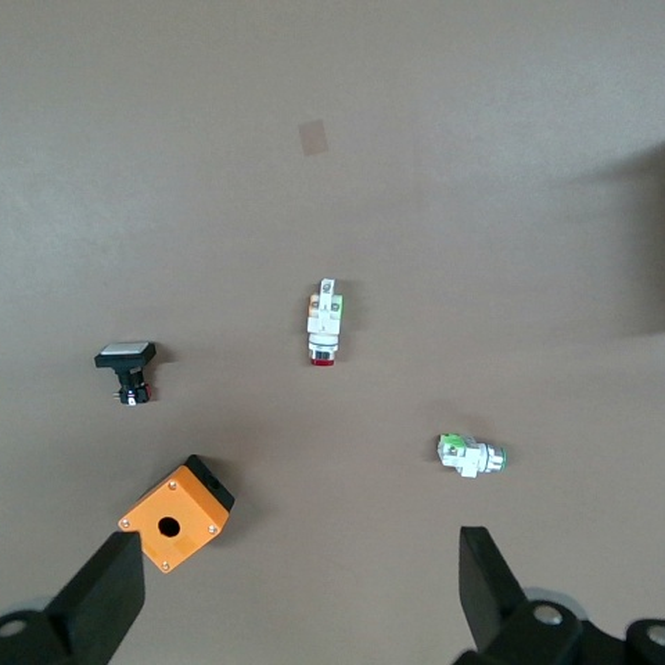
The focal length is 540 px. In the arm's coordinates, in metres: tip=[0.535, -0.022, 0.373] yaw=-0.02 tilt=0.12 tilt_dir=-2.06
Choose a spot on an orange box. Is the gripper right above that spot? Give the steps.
Orange box: pixel (182, 513)
Spot straight below the gripper: (348, 328)
Offset right in the image ~ -0.161 m
Offset up in the image ~ -0.169 m
Image right, in the arm's axes = (cos(yaw), sin(yaw)) = (cos(-0.02), sin(-0.02)) = (1.000, -0.020)
Image up, in the arm's axes = (-sin(yaw), cos(yaw)) = (0.020, 1.000)
Move = offset right * image right + offset up * image up = -0.161 * (1.000, -0.020) + (-0.169) * (0.020, 1.000) = (-0.164, -0.166) m
Goal = tip + move = (0.535, -0.022) + (-0.164, -0.166) = (0.371, -0.188) m
Distance to move = sqrt((-0.164)**2 + (-0.166)**2) = 0.233 m
Lined up (within 0.02 m)? 0.233 >= 0.02, so no
